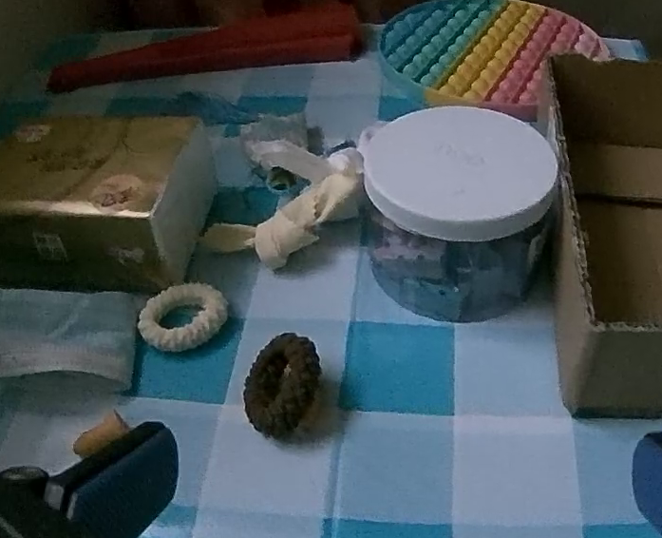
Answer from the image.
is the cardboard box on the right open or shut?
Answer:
the cardboard box is open at the top.
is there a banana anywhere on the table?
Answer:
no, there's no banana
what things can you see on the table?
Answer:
there's a gold box, a clear jar, a cardboard box, a pop toy, a long red object, two ring-shaped bands, a knotted cream strip and a pale blue cloth-like item on a checked tablecloth.
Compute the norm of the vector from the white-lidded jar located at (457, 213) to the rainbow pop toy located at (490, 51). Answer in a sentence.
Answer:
The white-lidded jar located at (457, 213) and the rainbow pop toy located at (490, 51) sit about 290 millimetres from each other.
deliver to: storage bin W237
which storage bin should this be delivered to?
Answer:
storage bin W237
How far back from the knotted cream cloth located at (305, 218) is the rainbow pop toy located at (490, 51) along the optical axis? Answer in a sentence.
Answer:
How much farther the rainbow pop toy located at (490, 51) is than the knotted cream cloth located at (305, 218) from the camera: 158 millimetres.
